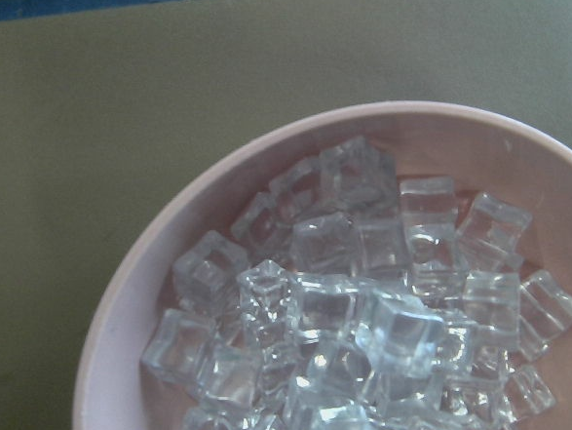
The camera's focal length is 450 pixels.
I'd like the distance from the camera to point (102, 370). Round it. About 0.14m
Can you tell how far point (509, 43) is from the camera? Round it. About 0.24m
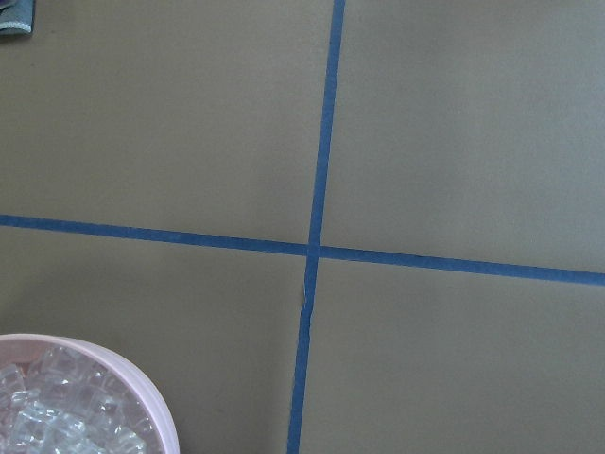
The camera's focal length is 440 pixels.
I'd like the distance from the camera to point (65, 372). Round it. About 0.32m
Can you tell how far point (290, 254) is from the camera? Round it. About 0.37m
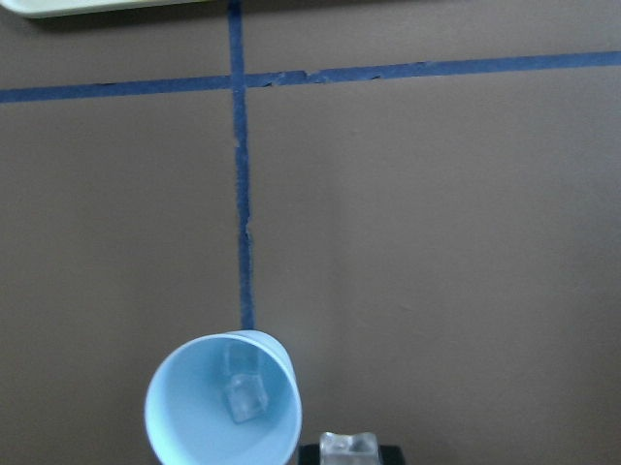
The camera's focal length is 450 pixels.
I'd like the distance from the camera to point (164, 423). Round it. About 0.24m
Can you tell how far point (161, 272) is from the camera? Round it. About 0.31m
